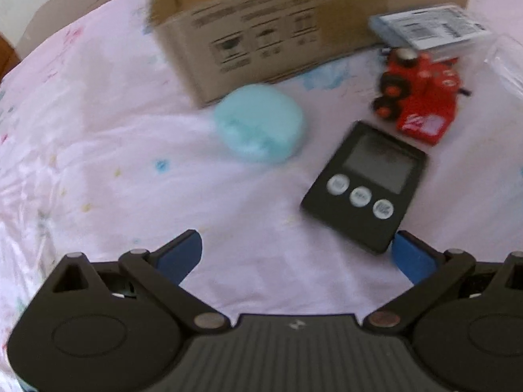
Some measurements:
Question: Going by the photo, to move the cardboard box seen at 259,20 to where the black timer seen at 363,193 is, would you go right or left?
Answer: Right

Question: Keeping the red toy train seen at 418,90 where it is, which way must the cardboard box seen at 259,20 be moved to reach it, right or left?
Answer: Right

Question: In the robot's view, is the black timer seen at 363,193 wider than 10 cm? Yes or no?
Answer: No

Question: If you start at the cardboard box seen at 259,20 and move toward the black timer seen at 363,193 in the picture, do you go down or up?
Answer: Down

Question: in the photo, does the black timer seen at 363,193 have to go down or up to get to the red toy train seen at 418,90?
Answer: Up

